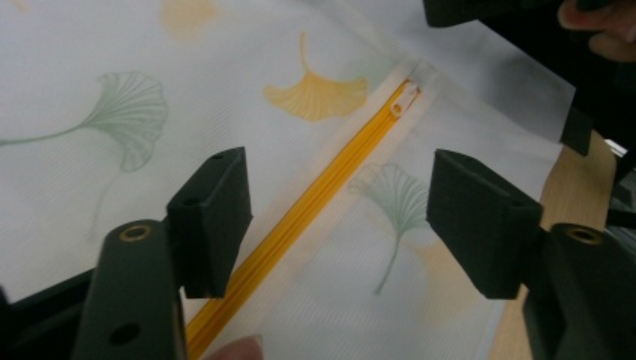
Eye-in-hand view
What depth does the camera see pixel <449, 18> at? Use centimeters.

It's roughly 17.3 centimeters from the lens.

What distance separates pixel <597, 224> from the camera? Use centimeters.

20.5 centimeters or so.

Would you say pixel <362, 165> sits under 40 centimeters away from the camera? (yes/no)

Yes

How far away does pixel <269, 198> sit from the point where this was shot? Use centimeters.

About 14.2 centimeters from the camera.

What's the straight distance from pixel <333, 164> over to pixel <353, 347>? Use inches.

Approximately 3.1 inches.

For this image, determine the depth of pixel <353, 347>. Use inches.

I'd estimate 4.9 inches.

